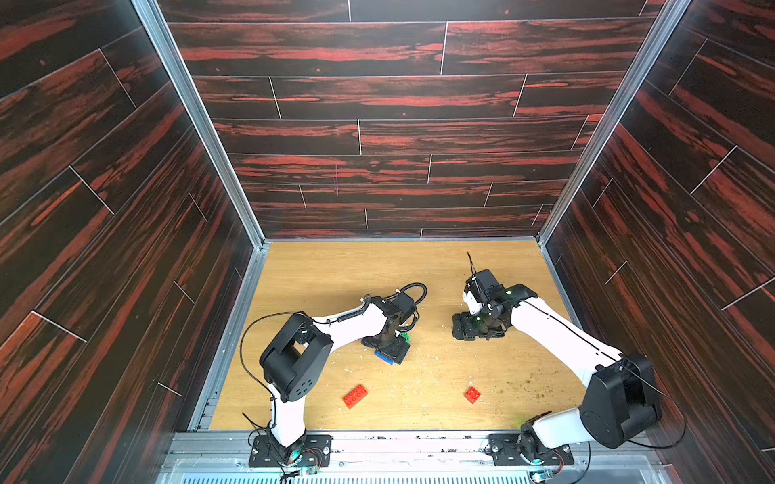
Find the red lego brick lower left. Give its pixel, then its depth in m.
(357, 395), 0.829 m
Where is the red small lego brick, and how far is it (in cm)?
(472, 395), 82.6 cm
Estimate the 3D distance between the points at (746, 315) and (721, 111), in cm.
40.3
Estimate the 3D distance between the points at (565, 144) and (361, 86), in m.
0.66
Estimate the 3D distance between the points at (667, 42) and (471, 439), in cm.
109.6
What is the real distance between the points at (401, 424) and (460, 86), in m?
0.92
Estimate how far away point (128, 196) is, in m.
0.64
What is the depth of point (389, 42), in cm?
71.9
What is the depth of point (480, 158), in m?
0.96
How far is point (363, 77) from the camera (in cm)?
78.2
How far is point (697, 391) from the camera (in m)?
0.64
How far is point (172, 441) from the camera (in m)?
0.77
